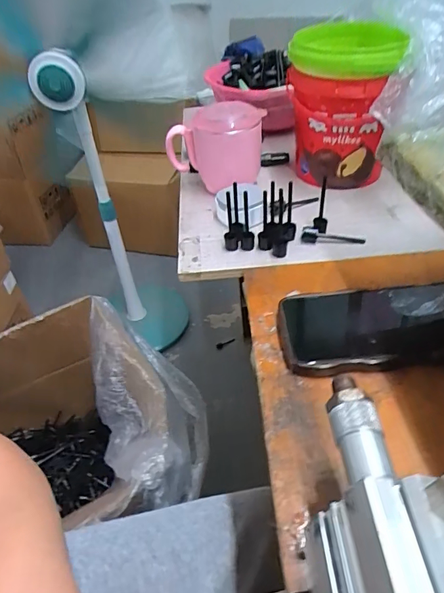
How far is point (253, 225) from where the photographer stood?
1.581ft

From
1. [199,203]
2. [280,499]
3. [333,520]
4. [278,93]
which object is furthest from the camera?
[278,93]

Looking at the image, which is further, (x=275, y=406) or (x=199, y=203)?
(x=199, y=203)

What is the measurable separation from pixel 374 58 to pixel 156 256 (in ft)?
4.404

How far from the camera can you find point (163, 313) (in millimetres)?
1393

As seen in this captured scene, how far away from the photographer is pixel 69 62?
2.666 ft

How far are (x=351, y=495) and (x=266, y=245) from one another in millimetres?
302

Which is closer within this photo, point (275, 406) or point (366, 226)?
point (275, 406)

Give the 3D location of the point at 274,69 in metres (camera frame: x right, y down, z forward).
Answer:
(0.075, -0.325, 0.629)

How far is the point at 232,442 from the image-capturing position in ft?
4.203

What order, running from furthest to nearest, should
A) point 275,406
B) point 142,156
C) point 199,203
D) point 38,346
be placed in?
point 142,156 > point 38,346 > point 199,203 > point 275,406

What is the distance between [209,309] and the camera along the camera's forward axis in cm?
148.7

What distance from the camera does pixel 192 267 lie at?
44.1 centimetres

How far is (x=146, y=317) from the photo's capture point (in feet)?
4.592

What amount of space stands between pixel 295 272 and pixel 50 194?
4.883ft

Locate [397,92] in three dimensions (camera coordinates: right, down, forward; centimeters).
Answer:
(16.9, -19.6, 42.4)

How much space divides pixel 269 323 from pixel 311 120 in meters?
0.252

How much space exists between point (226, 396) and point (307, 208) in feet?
2.874

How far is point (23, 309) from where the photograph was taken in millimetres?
1229

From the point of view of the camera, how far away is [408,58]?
0.420 metres

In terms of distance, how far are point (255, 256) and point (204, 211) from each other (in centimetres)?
10.4

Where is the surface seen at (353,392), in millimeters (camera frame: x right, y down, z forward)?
(66, 48, 222)

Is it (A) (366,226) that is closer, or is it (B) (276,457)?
(B) (276,457)
